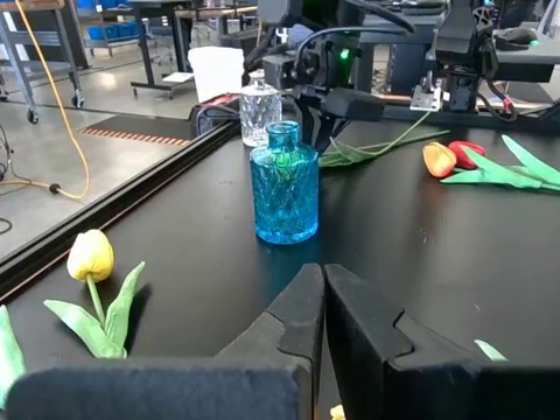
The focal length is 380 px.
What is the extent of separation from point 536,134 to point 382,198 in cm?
35.6

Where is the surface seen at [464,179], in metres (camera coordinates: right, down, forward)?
(0.228, -0.038, 0.457)

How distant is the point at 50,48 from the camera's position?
12.792 feet

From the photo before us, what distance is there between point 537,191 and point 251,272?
1.153 ft

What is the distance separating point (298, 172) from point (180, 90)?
15.363 ft

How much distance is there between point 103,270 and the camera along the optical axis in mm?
317

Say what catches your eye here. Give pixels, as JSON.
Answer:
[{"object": "clear vase", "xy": [259, 107]}]

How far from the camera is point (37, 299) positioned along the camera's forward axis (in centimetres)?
31.0

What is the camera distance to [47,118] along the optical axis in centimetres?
378.3

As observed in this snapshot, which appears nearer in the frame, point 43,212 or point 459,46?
point 459,46

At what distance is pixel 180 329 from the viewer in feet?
0.907

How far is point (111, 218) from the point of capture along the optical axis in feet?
1.342

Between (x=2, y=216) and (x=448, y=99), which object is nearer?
(x=448, y=99)

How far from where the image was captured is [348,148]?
0.511 meters

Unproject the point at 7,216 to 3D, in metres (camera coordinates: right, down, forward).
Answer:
(-1.558, 0.037, 2.174)

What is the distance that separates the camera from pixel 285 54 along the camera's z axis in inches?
17.09

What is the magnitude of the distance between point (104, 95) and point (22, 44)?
879mm

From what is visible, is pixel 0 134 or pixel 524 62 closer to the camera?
pixel 524 62
